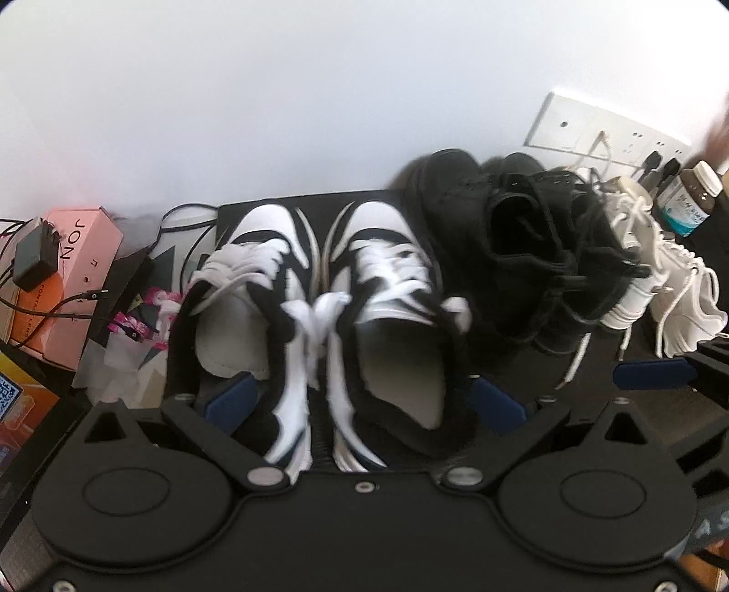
The segment joining the surface at [573, 54] and the surface at [506, 309] has a length of 330 mm.
The surface at [290, 341] lies at roughly 165 mm from the camera.
The camera is separated from the surface at [130, 232] by 315 mm.
From where the picture was taken, the surface at [613, 367] is about 336 mm away.
Taking depth into account, the surface at [290, 341] and the surface at [104, 342] are 252 mm apart.
From the viewpoint of this photo, the surface at [104, 342] is 269 mm away.
